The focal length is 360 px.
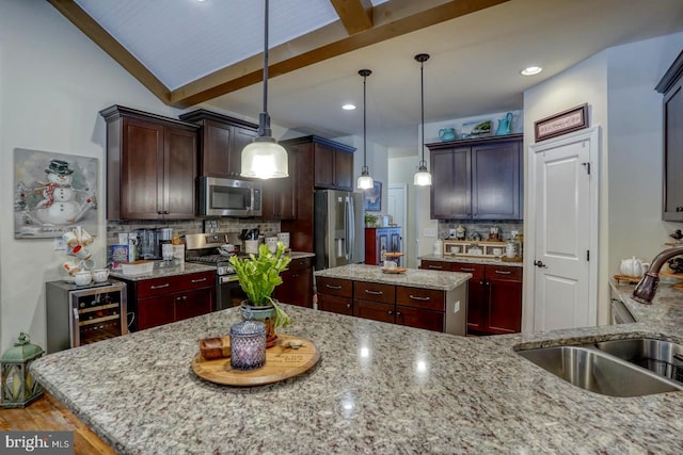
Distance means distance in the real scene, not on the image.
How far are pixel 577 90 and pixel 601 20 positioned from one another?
763 mm

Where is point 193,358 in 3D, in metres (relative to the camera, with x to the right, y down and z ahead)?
(-0.50, 0.45, 1.22)

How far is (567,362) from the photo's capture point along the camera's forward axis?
1.37m

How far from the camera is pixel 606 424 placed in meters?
0.82

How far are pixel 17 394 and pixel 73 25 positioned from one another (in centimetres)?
301

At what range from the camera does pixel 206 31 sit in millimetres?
2965

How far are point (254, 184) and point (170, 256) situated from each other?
4.17 feet

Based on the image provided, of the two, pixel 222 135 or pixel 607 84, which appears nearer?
pixel 607 84

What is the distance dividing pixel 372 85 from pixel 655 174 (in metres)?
2.47

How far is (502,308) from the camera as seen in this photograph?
3893 millimetres

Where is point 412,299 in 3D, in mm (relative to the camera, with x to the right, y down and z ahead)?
(530, 542, 2682)

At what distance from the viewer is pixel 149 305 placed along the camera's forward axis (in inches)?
120

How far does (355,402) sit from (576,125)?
322 cm

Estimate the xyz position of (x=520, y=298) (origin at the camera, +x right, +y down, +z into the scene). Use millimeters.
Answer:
(1888, 755, 3795)

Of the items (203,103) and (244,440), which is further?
(203,103)

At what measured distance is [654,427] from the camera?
2.67 ft

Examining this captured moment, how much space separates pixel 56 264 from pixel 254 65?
2.41 metres

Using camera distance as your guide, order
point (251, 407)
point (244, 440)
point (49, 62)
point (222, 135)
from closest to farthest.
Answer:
point (244, 440) → point (251, 407) → point (49, 62) → point (222, 135)

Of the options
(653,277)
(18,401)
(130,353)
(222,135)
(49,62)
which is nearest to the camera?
(130,353)

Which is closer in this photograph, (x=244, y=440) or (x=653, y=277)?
(x=244, y=440)

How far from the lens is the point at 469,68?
3197mm

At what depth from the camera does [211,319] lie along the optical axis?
1.75 m

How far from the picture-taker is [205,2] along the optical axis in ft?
8.74
